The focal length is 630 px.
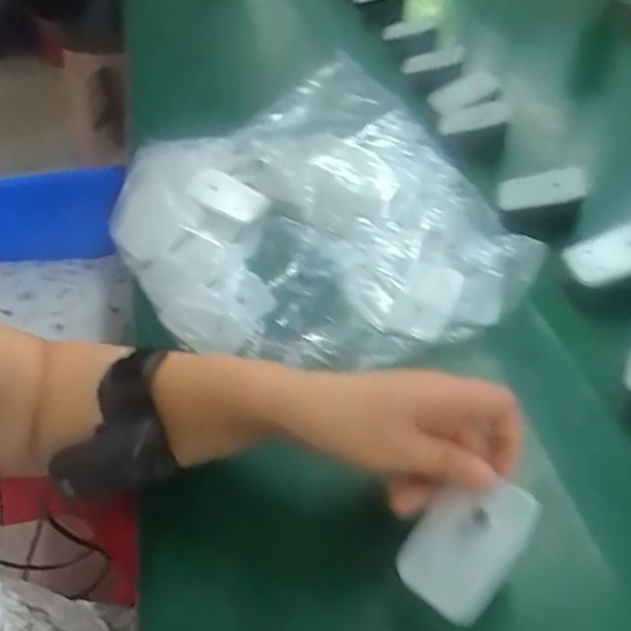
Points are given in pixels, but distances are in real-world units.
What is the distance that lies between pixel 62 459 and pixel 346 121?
0.37 m

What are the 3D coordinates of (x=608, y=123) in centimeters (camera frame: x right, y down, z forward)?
(41.7, -27.3, 89.2)

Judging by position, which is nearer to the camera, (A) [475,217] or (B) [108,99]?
(A) [475,217]

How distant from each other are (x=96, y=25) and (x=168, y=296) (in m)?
1.11

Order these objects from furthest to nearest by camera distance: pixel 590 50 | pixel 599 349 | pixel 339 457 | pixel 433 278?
pixel 590 50 → pixel 433 278 → pixel 599 349 → pixel 339 457

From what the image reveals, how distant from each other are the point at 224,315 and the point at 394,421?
18.6cm

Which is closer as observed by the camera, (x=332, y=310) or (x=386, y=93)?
(x=332, y=310)

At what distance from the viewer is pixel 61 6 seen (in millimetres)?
1372

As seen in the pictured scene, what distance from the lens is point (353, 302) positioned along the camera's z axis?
1.528 feet

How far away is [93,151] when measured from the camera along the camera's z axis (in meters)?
1.62

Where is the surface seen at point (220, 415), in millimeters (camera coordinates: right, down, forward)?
(-50, 53, 330)

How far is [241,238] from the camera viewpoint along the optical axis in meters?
0.51

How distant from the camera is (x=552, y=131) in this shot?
3.619ft

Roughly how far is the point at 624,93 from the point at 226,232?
0.60 m

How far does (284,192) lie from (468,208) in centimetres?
15.5

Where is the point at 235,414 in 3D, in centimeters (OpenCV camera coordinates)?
(-4.1, 5.1, 32.3)

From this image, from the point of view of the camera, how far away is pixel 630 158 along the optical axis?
926 millimetres

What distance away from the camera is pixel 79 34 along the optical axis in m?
1.38

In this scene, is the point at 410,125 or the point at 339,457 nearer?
the point at 339,457

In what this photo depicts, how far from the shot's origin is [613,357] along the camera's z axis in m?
0.41

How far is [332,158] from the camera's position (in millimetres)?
548

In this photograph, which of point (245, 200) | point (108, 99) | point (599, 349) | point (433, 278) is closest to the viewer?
point (599, 349)

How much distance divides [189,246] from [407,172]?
0.665ft
